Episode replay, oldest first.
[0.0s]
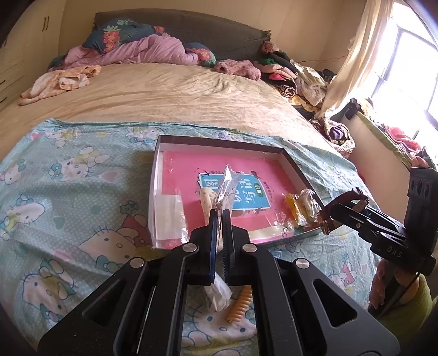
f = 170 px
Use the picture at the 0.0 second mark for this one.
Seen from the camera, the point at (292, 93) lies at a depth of 143.9 cm.
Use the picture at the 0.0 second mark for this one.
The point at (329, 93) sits 136.8 cm from the camera.
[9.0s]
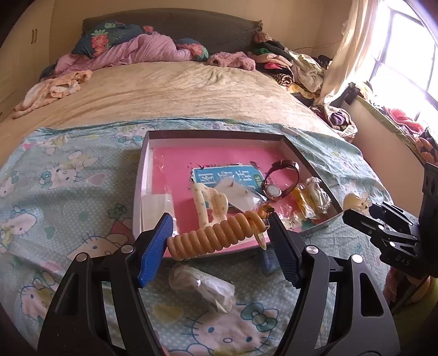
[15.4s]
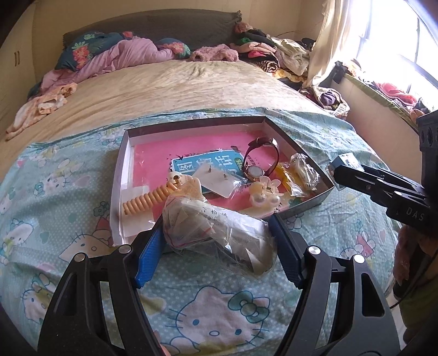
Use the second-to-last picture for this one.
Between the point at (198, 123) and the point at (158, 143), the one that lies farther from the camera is the point at (198, 123).
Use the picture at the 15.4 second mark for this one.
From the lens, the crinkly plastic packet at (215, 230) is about 8.8 cm away.
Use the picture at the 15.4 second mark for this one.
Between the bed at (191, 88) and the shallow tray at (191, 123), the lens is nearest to the shallow tray.
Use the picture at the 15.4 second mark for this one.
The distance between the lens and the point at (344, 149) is 34.2 cm.
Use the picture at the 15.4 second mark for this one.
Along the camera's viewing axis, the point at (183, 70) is 84.3 cm out.
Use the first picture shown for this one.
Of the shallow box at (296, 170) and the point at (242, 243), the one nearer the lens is the point at (242, 243).
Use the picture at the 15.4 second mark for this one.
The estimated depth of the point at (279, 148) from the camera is 33.2 cm.
